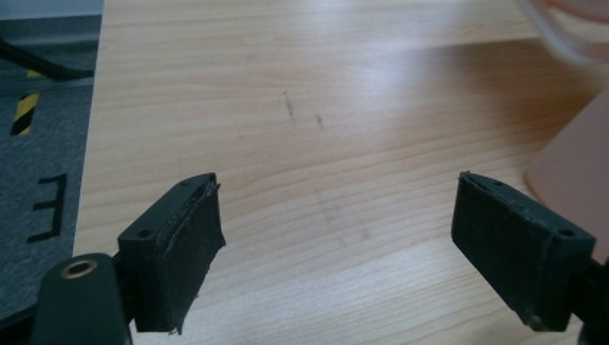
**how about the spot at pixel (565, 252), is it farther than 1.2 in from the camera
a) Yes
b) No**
a) Yes

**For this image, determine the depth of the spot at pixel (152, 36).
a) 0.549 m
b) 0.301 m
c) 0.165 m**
b) 0.301 m

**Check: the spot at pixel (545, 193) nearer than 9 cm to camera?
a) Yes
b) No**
b) No

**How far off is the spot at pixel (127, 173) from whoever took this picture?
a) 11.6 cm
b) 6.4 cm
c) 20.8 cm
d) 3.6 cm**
c) 20.8 cm

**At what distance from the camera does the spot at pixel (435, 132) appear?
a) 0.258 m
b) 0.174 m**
a) 0.258 m

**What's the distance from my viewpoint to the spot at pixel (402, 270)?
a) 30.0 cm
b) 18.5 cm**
b) 18.5 cm

